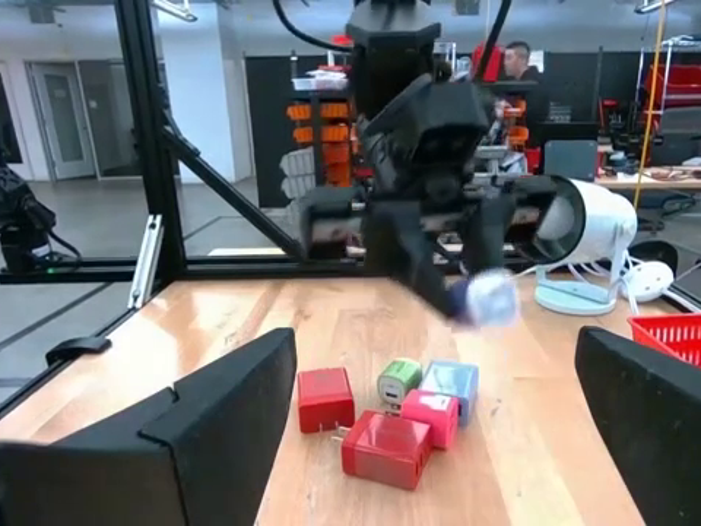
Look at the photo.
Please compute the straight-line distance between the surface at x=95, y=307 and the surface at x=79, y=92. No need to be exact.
roughly 3.1 metres
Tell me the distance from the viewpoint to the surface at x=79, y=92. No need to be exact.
roughly 5.1 metres
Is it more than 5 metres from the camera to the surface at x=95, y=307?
no
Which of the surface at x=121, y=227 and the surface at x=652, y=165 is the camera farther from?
the surface at x=121, y=227
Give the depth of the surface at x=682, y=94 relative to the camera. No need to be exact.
roughly 3.5 metres
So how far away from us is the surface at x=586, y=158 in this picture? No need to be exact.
roughly 2.0 metres
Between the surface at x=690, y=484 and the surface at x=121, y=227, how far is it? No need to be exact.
roughly 4.1 metres
